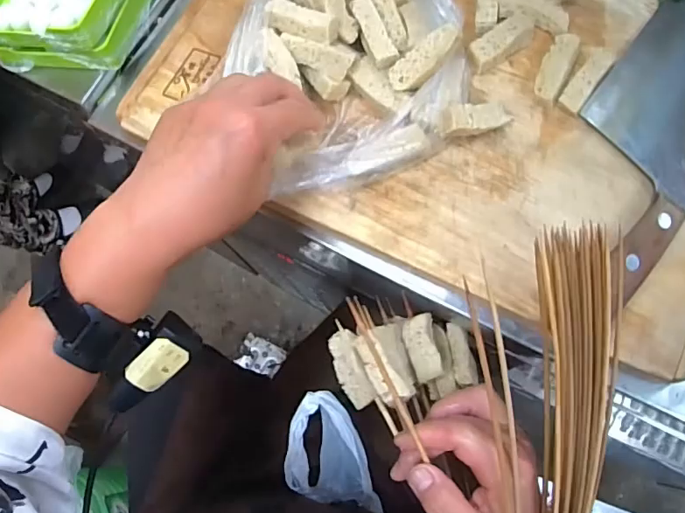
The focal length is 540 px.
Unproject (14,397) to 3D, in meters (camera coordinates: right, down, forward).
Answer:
(-0.183, 0.093, 0.268)

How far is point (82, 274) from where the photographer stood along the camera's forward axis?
262 millimetres

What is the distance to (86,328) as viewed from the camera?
0.877 ft

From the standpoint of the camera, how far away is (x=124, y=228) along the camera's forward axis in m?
0.26

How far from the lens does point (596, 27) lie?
372mm

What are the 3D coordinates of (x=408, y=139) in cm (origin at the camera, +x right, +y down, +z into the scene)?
(4.5, -7.4, 34.6)

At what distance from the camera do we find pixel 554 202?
0.34 metres

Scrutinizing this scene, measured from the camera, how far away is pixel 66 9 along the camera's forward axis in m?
0.40

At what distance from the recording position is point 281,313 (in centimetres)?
119.7

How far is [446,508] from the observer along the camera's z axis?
27.7 cm

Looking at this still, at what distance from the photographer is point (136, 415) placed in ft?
2.03

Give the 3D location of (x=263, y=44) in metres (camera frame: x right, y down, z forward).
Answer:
(-0.052, -0.148, 0.353)
